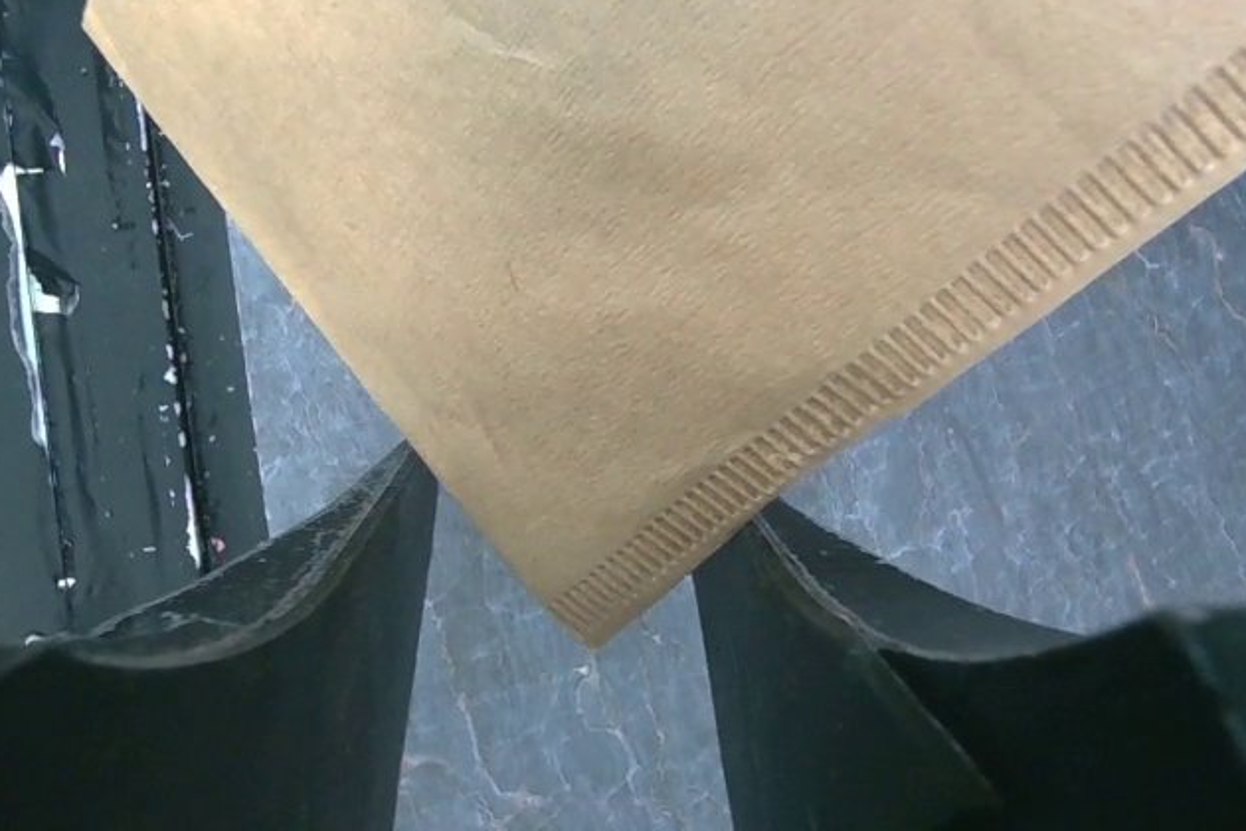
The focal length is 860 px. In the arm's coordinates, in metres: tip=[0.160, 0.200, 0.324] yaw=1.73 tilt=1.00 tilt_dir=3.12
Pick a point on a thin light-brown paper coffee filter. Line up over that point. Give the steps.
Thin light-brown paper coffee filter: at (669, 153)
Spot straight below the gripper: (558, 458)
Offset right in the picture ≈ -0.004 m
Offset up in the picture ≈ 0.033 m
Picture right, in the arm's axes = (cos(yaw), sin(yaw)) = (cos(1.73), sin(1.73)) = (-0.159, 0.987)
Picture up, in the arm's axes = (-sin(yaw), cos(yaw)) = (-0.987, -0.159)
Move = offset right × picture right + offset up × picture up = -0.004 × (-0.159, 0.987) + 0.033 × (-0.987, -0.159) = (-0.032, -0.009) m
Target = tip + move = (0.160, 0.200) + (-0.032, -0.009) = (0.128, 0.191) m
Length of the move = √((-0.032)² + (-0.009)²) = 0.033 m
Lined up before moving (within 0.02 m)? 0.033 ≥ 0.02, so no
